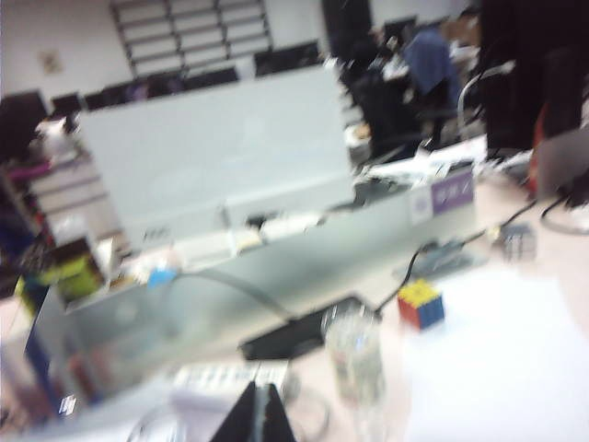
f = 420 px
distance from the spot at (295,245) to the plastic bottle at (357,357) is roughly 389 millimeters
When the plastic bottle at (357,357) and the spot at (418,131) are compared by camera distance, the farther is the spot at (418,131).
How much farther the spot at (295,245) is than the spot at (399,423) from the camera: 261 millimeters.
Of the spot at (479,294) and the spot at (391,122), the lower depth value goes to the spot at (479,294).
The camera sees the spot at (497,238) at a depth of 912 millimeters.
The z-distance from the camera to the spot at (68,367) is 606 millimeters.
